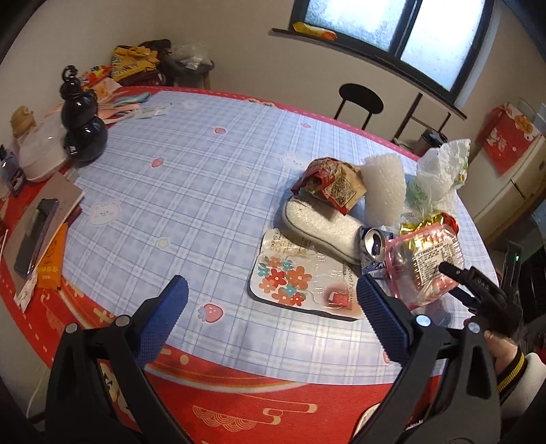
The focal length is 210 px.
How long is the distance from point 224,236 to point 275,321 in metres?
0.136

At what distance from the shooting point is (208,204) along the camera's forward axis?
0.320m

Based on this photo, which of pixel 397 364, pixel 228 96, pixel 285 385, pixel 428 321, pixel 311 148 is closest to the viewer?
pixel 428 321

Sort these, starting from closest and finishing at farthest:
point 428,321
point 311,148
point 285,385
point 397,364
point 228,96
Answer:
point 428,321
point 285,385
point 397,364
point 311,148
point 228,96

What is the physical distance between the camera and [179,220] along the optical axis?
11.57 inches

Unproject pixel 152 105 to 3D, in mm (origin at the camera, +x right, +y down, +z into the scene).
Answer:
(-359, -336, 479)

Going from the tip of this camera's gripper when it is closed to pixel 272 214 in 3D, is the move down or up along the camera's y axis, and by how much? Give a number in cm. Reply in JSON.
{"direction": "up", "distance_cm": 4.1}

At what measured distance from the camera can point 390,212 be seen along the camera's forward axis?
0.298 metres

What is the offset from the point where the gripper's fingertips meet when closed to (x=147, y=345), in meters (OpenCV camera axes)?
(-0.051, 0.017, -0.069)

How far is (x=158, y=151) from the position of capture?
0.370 meters

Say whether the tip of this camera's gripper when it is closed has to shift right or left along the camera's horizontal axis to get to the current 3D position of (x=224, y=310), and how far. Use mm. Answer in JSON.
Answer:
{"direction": "left", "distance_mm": 59}

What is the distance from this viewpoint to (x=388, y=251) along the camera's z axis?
11.47 inches

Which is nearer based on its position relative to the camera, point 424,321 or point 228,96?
point 424,321

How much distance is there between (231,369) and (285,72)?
4.543 ft

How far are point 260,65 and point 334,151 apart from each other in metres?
0.982

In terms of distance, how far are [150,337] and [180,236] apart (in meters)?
0.229

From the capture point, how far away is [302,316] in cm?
24.7

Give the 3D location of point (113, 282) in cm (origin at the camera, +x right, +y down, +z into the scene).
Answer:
(-21.9, 8.7, 21.6)

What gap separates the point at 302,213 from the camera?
0.980 ft

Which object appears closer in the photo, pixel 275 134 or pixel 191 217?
pixel 191 217

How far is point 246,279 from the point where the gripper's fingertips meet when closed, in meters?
0.144

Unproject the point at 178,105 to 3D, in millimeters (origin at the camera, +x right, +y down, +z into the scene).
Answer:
(-267, -319, 490)

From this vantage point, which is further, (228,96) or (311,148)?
(228,96)

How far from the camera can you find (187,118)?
0.454 m

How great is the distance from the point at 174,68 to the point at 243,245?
1042mm

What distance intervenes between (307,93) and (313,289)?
1.292m

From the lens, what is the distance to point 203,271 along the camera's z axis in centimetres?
25.8
